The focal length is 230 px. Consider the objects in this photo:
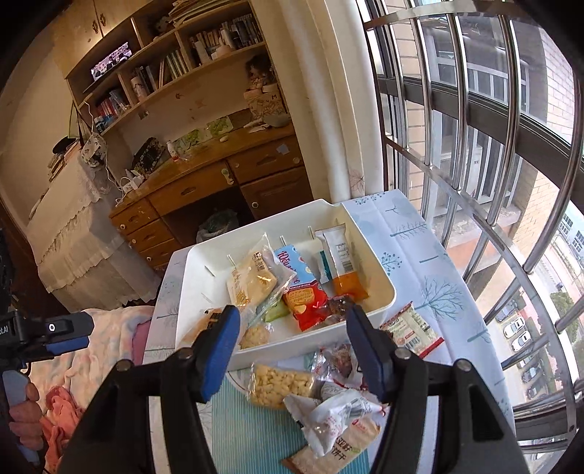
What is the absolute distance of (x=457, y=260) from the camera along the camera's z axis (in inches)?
45.14

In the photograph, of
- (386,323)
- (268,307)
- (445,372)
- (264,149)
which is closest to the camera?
(445,372)

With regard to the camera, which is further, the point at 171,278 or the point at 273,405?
the point at 171,278

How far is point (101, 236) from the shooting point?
1.02 m

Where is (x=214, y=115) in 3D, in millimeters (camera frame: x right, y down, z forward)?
(-508, -884, 1197)

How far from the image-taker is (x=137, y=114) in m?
1.05

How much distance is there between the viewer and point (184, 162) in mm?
1035

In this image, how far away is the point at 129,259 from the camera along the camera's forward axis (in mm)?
1228

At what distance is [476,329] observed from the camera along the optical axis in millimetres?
246

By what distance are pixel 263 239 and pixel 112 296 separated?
166.1 cm

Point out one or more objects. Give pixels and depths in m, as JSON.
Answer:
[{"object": "crumpled white wrapper", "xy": [336, 408], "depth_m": 0.187}, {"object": "orange-white pack", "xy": [341, 263], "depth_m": 0.356}, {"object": "pale puffed snack", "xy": [279, 382], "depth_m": 0.267}, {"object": "white bin", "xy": [386, 284], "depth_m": 0.277}]

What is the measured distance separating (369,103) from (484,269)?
189.6 centimetres

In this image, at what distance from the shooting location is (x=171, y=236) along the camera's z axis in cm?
118.1

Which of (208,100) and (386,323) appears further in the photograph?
(208,100)

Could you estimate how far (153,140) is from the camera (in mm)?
1152

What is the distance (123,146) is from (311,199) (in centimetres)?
140.6

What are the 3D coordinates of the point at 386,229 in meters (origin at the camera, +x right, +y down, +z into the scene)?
(0.196, -0.046, 0.437)

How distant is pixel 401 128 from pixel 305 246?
1.429 ft
